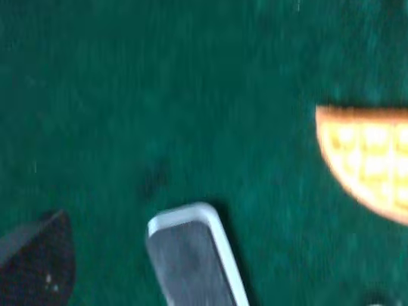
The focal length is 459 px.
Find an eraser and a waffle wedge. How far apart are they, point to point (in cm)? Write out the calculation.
Eraser: at (193, 257), depth ≈ 37.1 cm
Waffle wedge: at (378, 161), depth ≈ 35.0 cm
Gap in the image plane ≈ 16.3 cm
Depth gap = 37.1 - 35.0 = 2.1 cm
Distance = sqrt(gap in the image plane^2 + depth gap^2) = sqrt(16.3^2 + 2.1^2) = 16.4 cm
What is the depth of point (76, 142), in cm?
41.4
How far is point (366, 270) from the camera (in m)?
0.373
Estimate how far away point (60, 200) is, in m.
0.425
